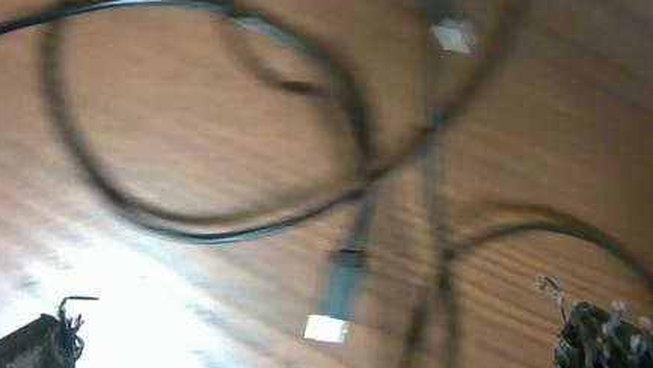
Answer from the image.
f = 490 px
> How far away does pixel (460, 125) sit from the point where this was shot? Round it.
9 inches
> Please report the distance between the lens and pixel (554, 281). Round it.
9 inches
> Along the viewing direction, how far away is pixel (33, 239)? Round it.
9 inches
> If you stretched a string from pixel (554, 281) straight to pixel (130, 284), how long would it be? Round it.
8 inches
> How far is pixel (515, 115) from me, looking through this camera? Round it.
9 inches
> Give an estimate of the distance between pixel (460, 125) and pixel (33, 239). Round it.
8 inches
> What distance separates pixel (61, 136) from the camera? Round it.
8 inches
